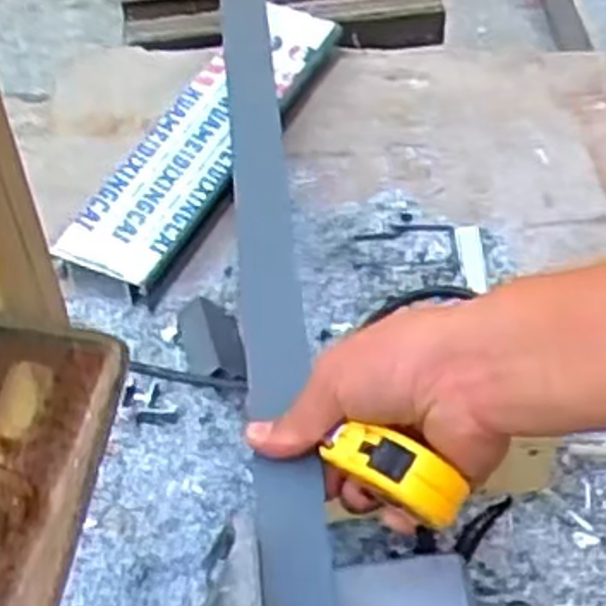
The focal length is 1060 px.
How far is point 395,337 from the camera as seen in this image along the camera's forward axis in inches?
20.15

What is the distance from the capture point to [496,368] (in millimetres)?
478

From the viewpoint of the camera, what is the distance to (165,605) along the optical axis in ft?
2.02

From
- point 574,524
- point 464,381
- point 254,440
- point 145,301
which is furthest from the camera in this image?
point 145,301

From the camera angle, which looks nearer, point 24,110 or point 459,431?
point 459,431

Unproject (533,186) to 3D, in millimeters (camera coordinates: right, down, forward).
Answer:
(185, -94, 853)

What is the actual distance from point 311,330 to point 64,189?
0.781 ft

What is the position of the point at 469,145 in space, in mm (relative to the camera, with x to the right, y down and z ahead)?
(139, -131, 890)

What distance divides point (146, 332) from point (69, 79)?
293 millimetres

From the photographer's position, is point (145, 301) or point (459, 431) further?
point (145, 301)

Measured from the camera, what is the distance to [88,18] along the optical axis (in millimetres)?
2645

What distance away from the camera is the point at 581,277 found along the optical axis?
0.46m

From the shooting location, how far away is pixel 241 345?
2.416 ft

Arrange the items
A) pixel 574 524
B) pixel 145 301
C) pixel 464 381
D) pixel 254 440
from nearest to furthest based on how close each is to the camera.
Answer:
pixel 464 381
pixel 254 440
pixel 574 524
pixel 145 301

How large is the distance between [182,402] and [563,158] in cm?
38.3

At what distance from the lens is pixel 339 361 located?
52.9 centimetres

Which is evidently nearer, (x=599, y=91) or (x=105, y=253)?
(x=105, y=253)

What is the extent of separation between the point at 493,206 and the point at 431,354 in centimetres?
37.2

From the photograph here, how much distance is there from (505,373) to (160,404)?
30.4cm

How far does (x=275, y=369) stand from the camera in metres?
0.73

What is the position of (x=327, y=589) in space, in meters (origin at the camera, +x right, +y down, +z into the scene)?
(0.012, 0.146, 0.533)

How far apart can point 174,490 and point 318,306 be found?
17.2 cm

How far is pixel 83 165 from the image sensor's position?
877 mm
